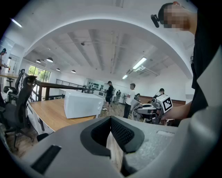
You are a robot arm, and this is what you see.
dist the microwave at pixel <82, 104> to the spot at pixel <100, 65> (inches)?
209.5
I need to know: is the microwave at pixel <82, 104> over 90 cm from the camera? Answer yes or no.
No
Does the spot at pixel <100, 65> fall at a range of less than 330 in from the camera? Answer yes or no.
Yes
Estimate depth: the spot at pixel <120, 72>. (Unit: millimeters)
5470
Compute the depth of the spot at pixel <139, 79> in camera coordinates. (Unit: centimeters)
480.1
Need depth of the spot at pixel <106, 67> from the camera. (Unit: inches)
210.1
